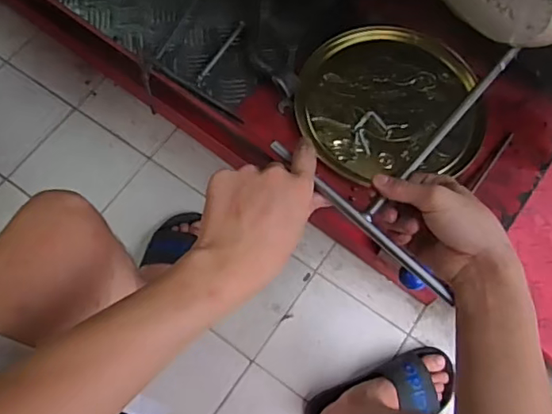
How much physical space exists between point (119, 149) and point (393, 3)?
0.588 m

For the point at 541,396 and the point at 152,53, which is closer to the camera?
the point at 541,396

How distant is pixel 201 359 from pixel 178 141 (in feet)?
1.448

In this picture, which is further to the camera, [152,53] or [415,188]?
[152,53]

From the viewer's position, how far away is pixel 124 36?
80.8cm

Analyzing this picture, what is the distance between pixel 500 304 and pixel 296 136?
40.4cm

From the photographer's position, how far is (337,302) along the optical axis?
98.5 centimetres

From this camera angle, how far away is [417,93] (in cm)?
77.8

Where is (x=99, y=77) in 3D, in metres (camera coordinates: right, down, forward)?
(-0.373, -0.273, 1.155)

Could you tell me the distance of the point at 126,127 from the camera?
43.90 inches

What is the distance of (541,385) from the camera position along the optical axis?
1.285 ft

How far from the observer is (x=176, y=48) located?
2.599 ft

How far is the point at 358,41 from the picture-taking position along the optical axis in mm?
815

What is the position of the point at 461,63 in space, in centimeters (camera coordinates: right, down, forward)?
(26.3, -20.3, 78.8)

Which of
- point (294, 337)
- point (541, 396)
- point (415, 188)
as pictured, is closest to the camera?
point (541, 396)

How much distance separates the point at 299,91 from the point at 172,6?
0.813 feet

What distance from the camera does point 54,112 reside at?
44.16 inches

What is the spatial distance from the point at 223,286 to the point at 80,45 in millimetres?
963

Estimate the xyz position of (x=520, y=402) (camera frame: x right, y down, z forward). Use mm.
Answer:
(170, 136, 384)

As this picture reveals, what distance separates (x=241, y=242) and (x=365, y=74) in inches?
18.85

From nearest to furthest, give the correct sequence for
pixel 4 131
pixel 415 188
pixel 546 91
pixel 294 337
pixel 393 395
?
1. pixel 415 188
2. pixel 546 91
3. pixel 393 395
4. pixel 294 337
5. pixel 4 131

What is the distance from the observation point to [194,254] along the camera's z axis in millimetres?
393

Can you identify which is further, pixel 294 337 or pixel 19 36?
pixel 19 36
